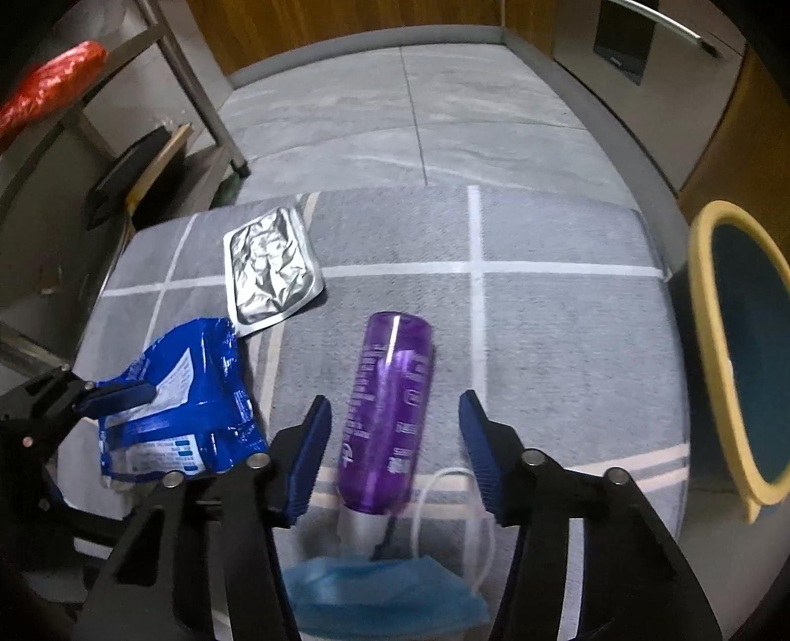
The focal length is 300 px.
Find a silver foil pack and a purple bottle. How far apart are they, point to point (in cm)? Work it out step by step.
Silver foil pack: at (272, 272), depth ≈ 18.4 cm
Purple bottle: at (382, 430), depth ≈ 12.0 cm
Gap across the image ≈ 10.8 cm
Depth gap = 18.4 - 12.0 = 6.4 cm
Distance = sqrt(gap across the image^2 + depth gap^2) = sqrt(10.8^2 + 6.4^2) = 12.6 cm
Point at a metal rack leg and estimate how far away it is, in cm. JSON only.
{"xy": [207, 105], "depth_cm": 40.9}
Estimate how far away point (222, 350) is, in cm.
14.8
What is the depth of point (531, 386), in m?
0.143
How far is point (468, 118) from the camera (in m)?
0.588
